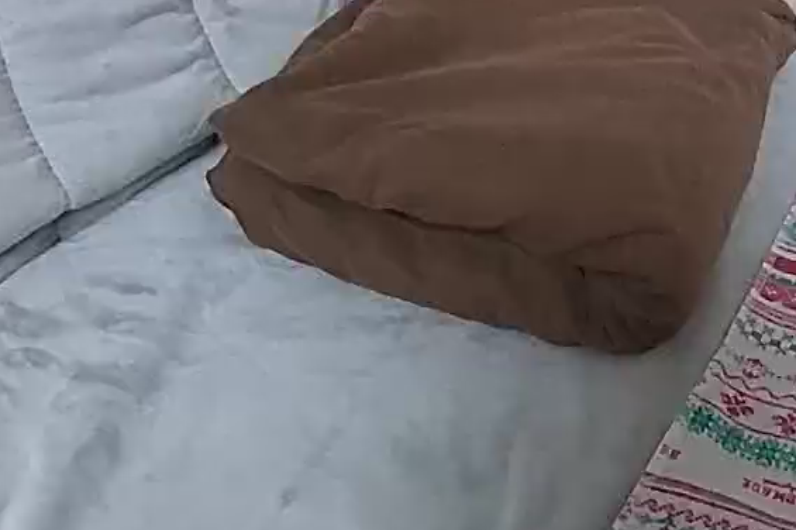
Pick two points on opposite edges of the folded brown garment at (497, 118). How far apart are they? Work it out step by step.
Physical span ≈ 28.2 cm
Edges: (288, 59), (745, 188)
Span in the image = √((745 − 288)² + (188 − 59)²) = 475 px
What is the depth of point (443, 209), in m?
0.440
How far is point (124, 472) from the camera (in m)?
0.354
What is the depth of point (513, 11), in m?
0.559
